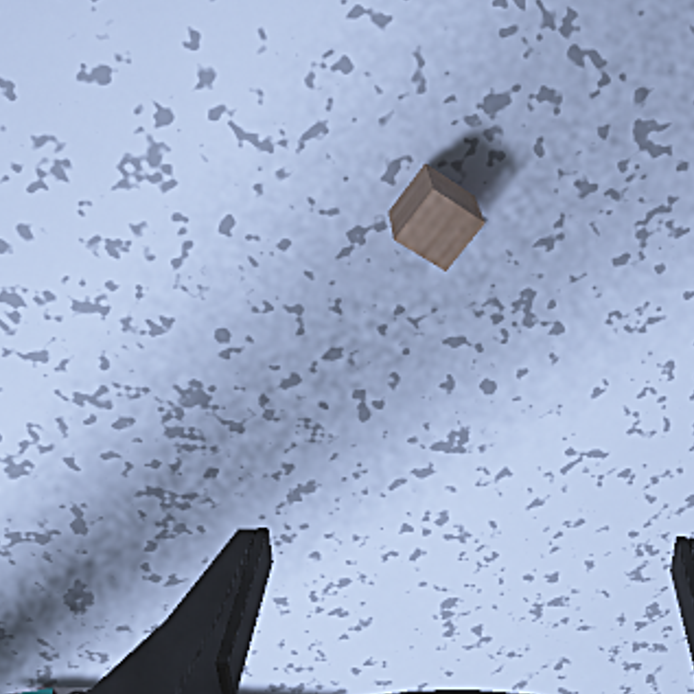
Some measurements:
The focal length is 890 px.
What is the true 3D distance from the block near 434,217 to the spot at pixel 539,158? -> 4.1 centimeters
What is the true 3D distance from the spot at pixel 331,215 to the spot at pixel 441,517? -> 13.6 centimeters
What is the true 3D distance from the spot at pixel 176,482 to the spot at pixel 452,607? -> 13.1 centimeters
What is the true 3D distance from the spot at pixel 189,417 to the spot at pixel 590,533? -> 16.7 centimeters
